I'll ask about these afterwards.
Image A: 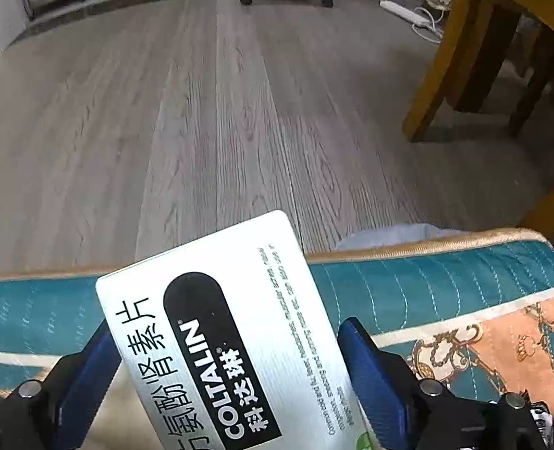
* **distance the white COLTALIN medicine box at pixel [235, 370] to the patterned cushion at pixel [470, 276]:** 154 mm
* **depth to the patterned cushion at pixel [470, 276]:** 169 mm
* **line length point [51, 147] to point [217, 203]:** 408 mm
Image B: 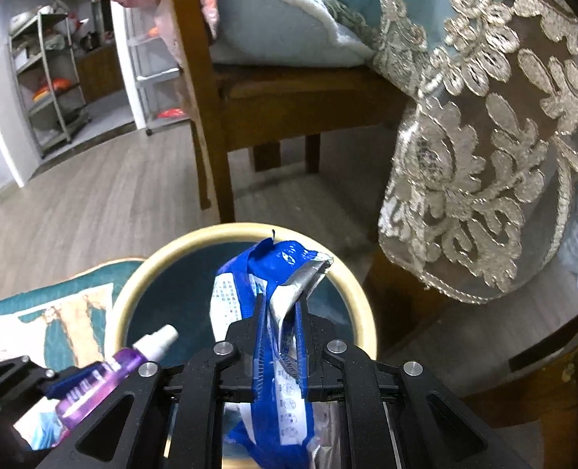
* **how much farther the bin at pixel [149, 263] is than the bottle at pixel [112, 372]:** 129 mm
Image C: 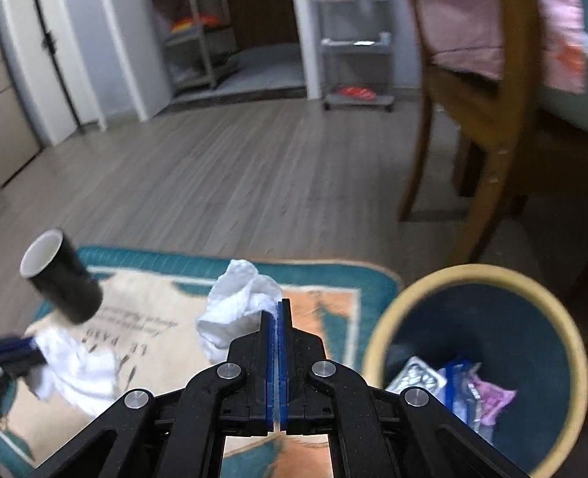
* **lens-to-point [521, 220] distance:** 683 mm
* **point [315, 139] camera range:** 1112 mm
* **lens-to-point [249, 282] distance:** 142 mm
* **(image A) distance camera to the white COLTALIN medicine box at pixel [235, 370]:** 92 mm
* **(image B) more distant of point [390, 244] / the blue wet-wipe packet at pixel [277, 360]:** point [390, 244]
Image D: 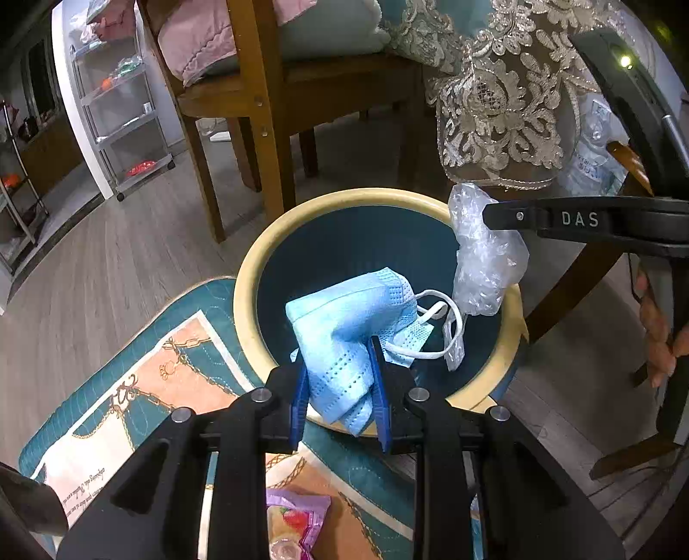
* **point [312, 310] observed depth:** 108 mm
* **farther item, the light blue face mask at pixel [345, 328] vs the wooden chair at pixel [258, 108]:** the wooden chair
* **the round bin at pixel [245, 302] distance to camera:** 211 mm
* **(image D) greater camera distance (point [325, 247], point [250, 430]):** point [325, 247]
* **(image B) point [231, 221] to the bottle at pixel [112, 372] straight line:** 276 mm
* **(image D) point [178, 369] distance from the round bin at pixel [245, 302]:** 93 mm
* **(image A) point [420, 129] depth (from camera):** 568 mm
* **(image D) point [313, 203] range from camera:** 288 mm
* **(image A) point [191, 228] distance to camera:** 454 mm
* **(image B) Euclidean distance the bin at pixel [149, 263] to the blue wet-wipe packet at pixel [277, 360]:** 210 mm
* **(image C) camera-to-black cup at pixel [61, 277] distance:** 288 mm
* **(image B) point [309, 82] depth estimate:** 249 mm
